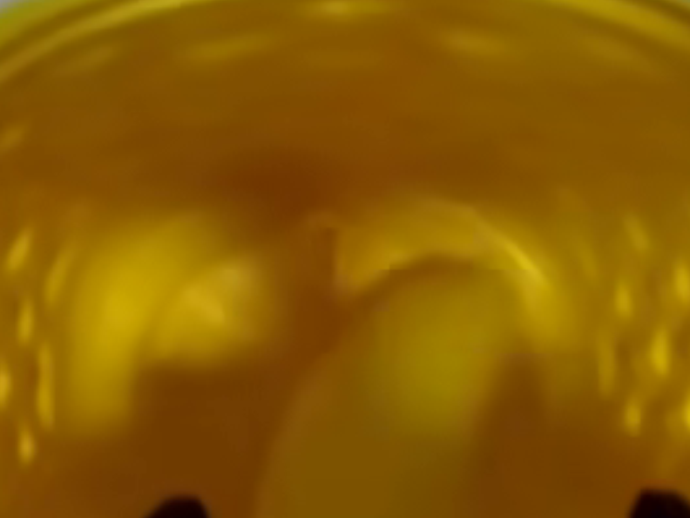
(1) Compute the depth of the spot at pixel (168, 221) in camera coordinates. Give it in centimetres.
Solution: 24.8 cm
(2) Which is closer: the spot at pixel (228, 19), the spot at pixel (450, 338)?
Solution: the spot at pixel (228, 19)
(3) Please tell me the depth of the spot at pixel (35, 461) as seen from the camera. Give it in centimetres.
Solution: 21.4 cm
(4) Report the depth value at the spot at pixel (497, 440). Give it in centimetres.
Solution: 25.6 cm
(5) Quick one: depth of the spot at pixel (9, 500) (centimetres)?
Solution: 20.0 cm
